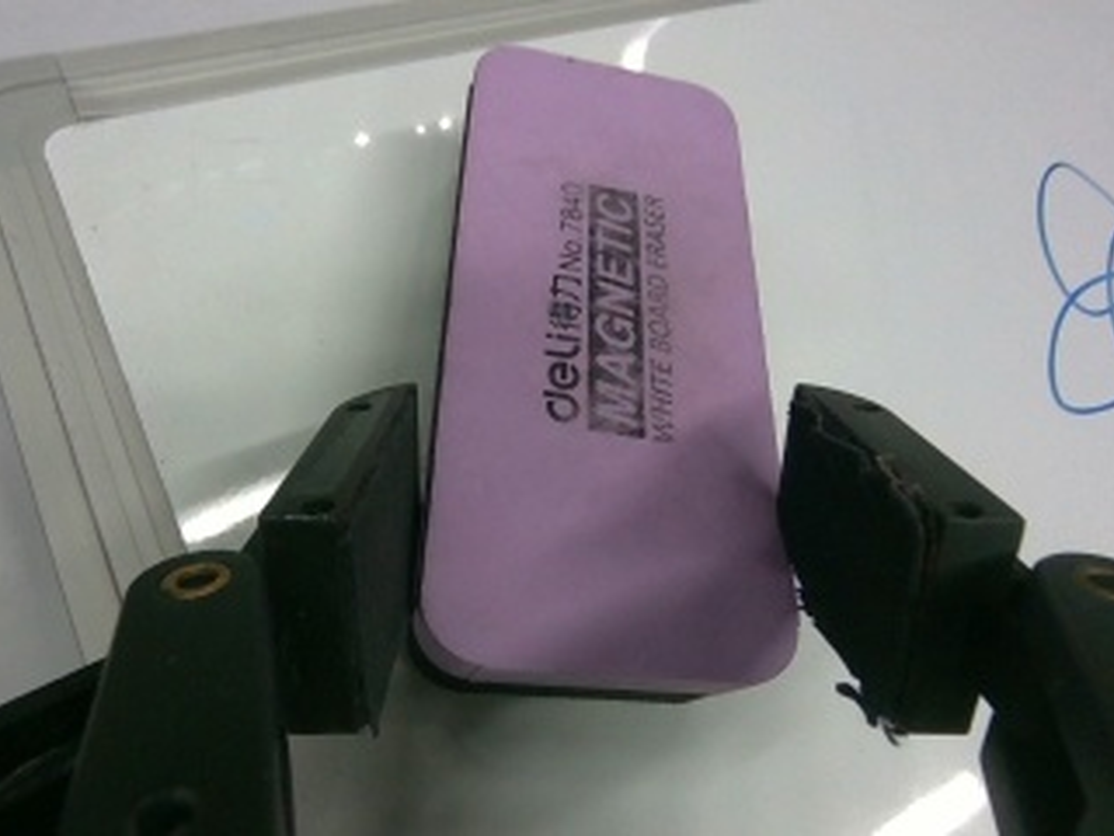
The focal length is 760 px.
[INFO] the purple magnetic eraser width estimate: 0.046 meters
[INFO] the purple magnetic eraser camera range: 0.090 meters
